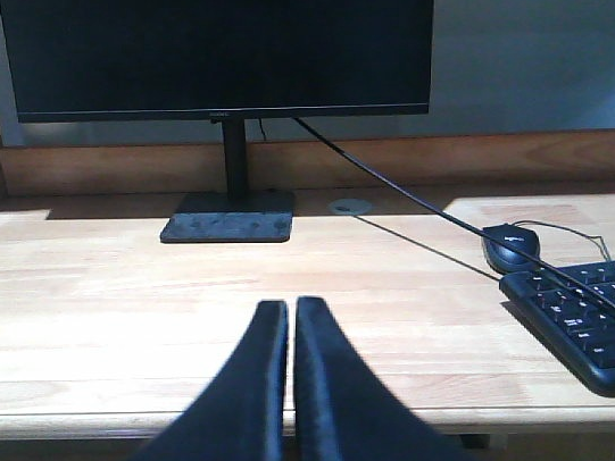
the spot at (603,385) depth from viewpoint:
17.9 inches
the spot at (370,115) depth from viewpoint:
28.1 inches
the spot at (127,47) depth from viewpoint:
27.0 inches
